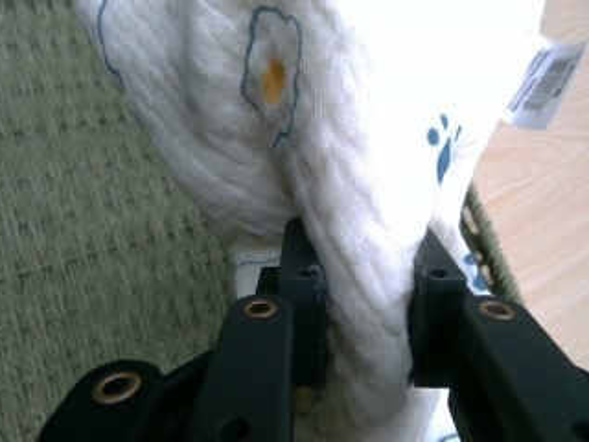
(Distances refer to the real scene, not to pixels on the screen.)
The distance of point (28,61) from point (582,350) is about 47.1 centimeters.
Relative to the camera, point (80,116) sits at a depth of 23.8 centimeters.
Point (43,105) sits 23.3 centimeters from the camera.
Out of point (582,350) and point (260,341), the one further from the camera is point (582,350).
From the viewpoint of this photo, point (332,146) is 7.6 centimeters away.
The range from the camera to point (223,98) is 8.8 centimeters.
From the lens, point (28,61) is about 23.6 centimeters away.
